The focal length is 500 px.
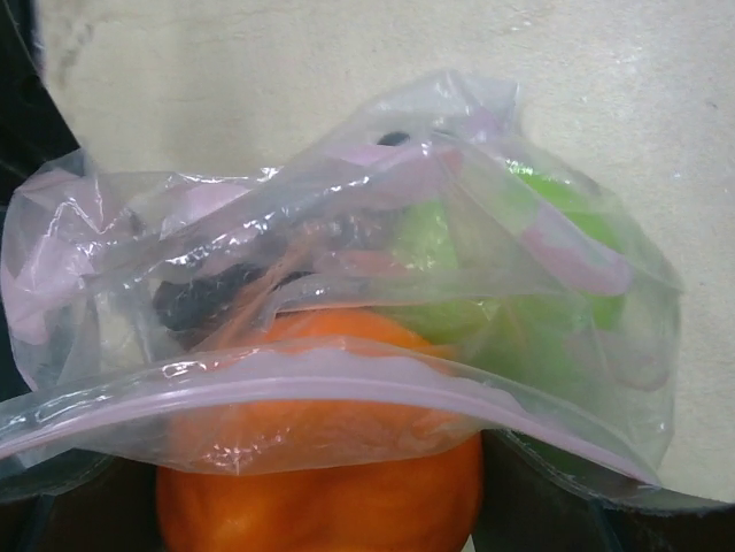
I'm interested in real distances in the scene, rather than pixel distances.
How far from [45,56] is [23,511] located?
1.069 ft

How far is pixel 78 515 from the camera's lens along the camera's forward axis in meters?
0.072

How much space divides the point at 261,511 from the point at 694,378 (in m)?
0.168

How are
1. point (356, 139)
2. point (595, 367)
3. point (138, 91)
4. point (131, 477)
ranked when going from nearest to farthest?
1. point (131, 477)
2. point (595, 367)
3. point (356, 139)
4. point (138, 91)

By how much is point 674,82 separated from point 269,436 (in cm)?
20.4

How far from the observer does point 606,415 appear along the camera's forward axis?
190 millimetres

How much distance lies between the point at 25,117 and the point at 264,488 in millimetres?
117

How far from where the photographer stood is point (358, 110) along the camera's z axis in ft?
0.762

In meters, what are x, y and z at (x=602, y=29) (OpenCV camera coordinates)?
(0.096, -0.101, 0.211)

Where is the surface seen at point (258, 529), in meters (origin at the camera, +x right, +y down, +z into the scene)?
(-0.020, 0.047, 0.091)

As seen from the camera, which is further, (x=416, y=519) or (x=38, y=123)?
(x=38, y=123)

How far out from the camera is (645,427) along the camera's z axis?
19.2cm

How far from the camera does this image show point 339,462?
0.314 feet

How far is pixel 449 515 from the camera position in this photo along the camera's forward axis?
0.100 metres

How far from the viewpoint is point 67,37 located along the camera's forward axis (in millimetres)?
290

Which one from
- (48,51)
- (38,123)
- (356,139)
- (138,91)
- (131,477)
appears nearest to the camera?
(131,477)

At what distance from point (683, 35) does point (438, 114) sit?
97 millimetres

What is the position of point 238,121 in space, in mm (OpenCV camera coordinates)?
(-66, -79, 250)

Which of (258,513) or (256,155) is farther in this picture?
(256,155)

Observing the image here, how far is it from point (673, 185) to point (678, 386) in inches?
2.97

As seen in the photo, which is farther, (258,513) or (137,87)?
(137,87)

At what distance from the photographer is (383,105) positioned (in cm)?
22.8

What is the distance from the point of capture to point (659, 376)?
0.191 meters
